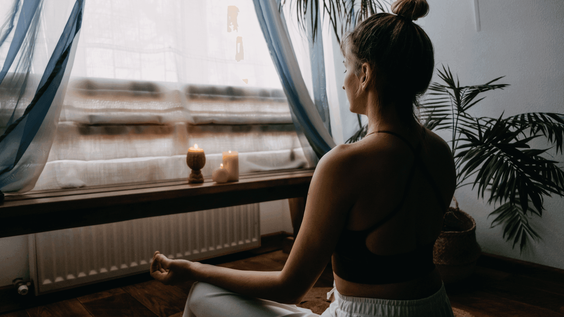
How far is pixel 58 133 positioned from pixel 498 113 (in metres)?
2.15

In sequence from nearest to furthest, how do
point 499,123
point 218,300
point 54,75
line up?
point 218,300
point 54,75
point 499,123

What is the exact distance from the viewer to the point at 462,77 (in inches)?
81.2

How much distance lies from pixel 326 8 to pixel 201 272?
1.48 metres

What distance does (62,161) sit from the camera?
1.47 meters

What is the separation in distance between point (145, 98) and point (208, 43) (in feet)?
1.42

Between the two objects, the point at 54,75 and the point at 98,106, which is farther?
the point at 98,106

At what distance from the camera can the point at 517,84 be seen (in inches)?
73.3

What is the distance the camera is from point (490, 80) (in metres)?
1.94

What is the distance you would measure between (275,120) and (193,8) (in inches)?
29.3

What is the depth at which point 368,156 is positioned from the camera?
1.97 feet

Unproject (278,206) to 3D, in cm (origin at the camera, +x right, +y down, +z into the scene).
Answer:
(-2, 33, 244)

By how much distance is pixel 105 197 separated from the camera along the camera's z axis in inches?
50.5

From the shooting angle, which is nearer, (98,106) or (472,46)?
(98,106)

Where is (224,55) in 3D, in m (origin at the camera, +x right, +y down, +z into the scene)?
(-0.31, -0.54, 1.89)

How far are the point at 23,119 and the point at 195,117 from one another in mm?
729

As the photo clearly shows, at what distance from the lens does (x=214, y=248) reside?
1.99m

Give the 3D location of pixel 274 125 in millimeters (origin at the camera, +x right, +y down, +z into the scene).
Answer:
(-46, -198, 2111)

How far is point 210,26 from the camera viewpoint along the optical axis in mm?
1825

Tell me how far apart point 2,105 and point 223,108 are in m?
0.95

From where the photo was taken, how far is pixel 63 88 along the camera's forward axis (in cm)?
134

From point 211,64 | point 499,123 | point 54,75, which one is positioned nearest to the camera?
point 54,75

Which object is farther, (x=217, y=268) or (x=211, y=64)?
(x=211, y=64)
